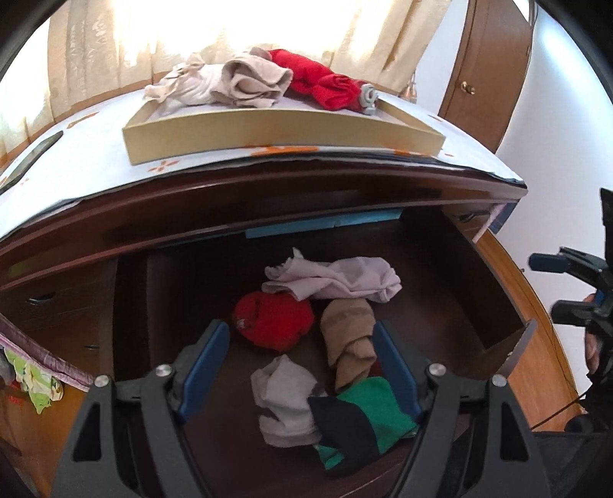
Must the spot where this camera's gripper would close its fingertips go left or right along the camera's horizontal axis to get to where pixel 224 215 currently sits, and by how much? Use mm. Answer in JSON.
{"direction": "left", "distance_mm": 53}

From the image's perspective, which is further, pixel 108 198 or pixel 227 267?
pixel 227 267

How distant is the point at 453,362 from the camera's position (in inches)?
8.79

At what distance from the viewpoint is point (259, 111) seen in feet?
0.429

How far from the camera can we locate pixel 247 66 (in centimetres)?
17.2

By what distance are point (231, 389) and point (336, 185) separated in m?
0.193

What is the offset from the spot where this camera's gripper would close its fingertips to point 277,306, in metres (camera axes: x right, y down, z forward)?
(-0.020, 0.006, 0.078)

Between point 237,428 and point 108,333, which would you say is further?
point 237,428

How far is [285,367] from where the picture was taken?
0.575 ft

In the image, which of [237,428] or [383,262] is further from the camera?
[383,262]

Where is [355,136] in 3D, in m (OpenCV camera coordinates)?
(0.045, -0.101, 0.166)

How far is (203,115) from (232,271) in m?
0.178

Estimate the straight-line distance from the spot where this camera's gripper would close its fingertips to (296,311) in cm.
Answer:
8.1

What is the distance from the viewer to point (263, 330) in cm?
19.8

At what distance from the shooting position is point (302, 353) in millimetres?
213

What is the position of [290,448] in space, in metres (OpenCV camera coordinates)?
(-0.008, 0.161, 0.155)

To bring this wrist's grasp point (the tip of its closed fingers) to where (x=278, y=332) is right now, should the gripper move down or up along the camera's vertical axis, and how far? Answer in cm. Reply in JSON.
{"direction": "down", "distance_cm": 2.7}

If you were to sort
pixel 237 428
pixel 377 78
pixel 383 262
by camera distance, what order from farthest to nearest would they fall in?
pixel 377 78
pixel 383 262
pixel 237 428

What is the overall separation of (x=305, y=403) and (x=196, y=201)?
0.158m

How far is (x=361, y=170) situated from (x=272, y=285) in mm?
129

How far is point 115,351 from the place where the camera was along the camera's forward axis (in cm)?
11.6

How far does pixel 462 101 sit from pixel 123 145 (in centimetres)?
130.3

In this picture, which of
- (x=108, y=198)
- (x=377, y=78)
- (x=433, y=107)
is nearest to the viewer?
(x=108, y=198)

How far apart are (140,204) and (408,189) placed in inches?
8.84

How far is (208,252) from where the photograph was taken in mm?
273

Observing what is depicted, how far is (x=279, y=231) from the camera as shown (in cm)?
31.0

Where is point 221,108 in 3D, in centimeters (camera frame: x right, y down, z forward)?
(-8.7, -17.0, 21.0)
